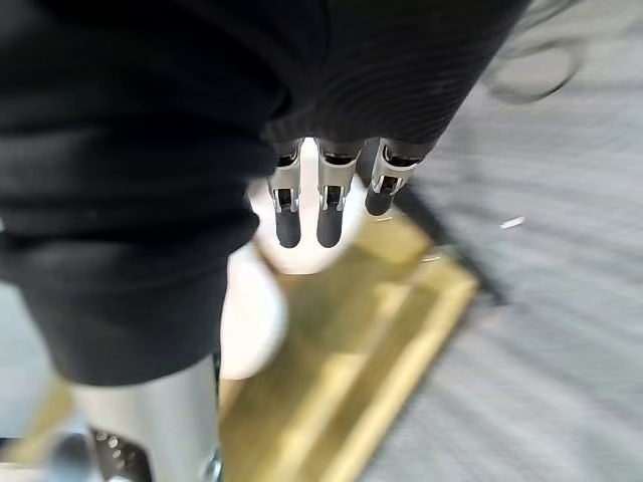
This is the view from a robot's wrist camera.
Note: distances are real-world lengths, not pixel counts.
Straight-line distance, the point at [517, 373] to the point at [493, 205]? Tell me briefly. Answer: Approximately 0.312 m.
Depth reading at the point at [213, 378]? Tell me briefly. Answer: Close to 0.063 m.
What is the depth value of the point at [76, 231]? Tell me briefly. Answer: About 0.042 m from the camera.
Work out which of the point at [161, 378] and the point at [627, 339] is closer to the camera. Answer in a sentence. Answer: It's the point at [161, 378].
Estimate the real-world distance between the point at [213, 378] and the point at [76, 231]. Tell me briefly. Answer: Around 0.038 m.
